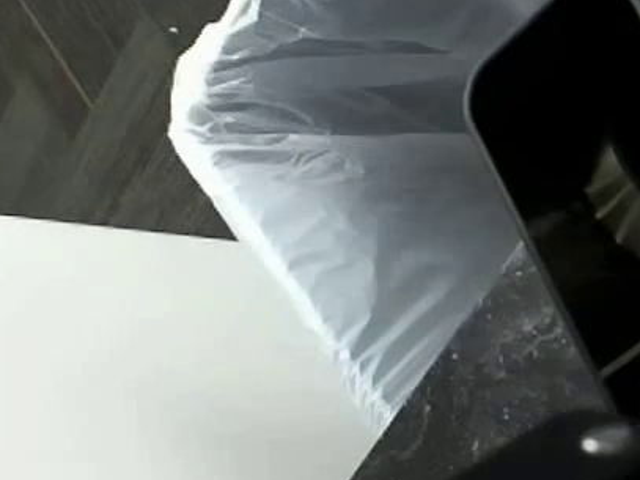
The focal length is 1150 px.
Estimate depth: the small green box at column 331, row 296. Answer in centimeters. not visible
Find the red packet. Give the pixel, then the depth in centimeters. no red packet in this image
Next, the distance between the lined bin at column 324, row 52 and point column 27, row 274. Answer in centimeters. approx. 35.4 centimetres
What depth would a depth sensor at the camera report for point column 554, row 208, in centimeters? approx. 32.2 centimetres
